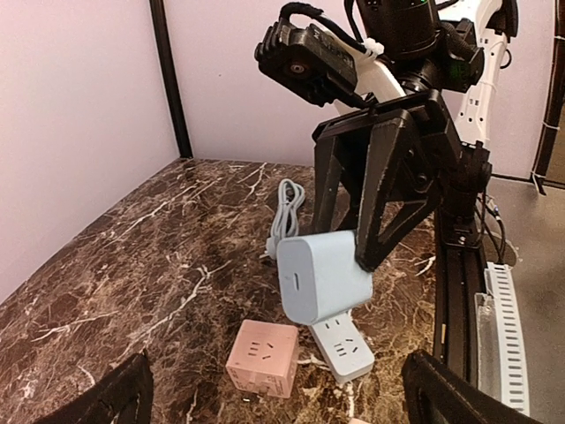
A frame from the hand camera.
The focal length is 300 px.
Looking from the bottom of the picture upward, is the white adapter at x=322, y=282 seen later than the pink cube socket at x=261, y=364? yes
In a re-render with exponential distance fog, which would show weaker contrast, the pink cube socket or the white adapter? the pink cube socket
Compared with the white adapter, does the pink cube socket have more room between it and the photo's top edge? yes
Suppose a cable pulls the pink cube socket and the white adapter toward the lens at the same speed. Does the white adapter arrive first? yes
